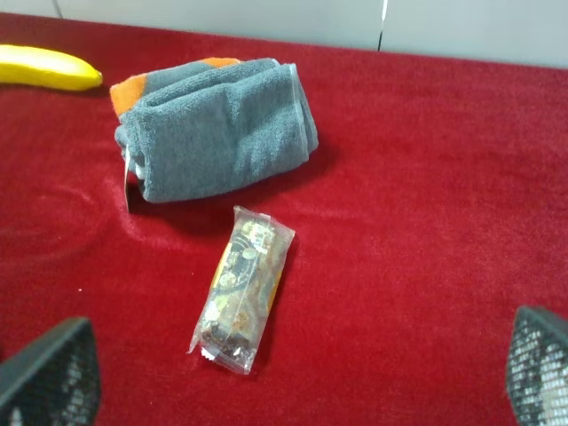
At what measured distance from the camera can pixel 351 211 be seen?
1.629 ft

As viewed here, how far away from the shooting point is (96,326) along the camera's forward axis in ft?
1.410

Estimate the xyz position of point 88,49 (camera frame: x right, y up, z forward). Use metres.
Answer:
(-0.233, 0.201, 0.649)

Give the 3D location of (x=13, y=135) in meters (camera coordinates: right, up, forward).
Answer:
(-0.277, 0.084, 0.558)

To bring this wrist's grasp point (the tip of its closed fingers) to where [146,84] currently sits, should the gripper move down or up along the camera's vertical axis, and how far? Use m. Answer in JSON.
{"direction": "up", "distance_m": 0.137}

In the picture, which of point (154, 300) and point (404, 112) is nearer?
point (154, 300)

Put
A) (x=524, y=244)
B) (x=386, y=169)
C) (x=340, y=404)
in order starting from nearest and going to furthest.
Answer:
1. (x=340, y=404)
2. (x=524, y=244)
3. (x=386, y=169)

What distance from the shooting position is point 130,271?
459mm

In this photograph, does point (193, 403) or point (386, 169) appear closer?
point (193, 403)

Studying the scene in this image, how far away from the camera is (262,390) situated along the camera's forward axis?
39.7 centimetres

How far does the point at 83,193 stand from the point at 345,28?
0.361 meters

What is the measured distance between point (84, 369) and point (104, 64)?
22.92 inches

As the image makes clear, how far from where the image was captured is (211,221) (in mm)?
490

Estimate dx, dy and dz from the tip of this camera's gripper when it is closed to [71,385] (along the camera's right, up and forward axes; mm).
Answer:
(-47, -3, -12)

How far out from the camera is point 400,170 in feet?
1.733

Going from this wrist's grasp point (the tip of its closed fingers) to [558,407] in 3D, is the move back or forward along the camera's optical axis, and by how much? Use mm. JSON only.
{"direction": "back", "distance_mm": 21}

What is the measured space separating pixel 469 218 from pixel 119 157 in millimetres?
341

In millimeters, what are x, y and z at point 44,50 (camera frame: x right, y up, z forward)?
(-258, 180, 586)

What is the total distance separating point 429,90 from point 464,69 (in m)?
0.060

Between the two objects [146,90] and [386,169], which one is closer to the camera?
[146,90]

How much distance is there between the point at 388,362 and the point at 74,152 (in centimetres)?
36.4

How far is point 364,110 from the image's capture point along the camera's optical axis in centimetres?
58.1

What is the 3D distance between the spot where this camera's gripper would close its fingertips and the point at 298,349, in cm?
30.5

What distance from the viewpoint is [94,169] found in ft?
1.725

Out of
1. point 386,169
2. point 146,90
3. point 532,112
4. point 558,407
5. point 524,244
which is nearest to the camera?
point 558,407

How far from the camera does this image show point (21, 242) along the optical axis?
1.566ft

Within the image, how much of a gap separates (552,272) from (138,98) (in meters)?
0.371
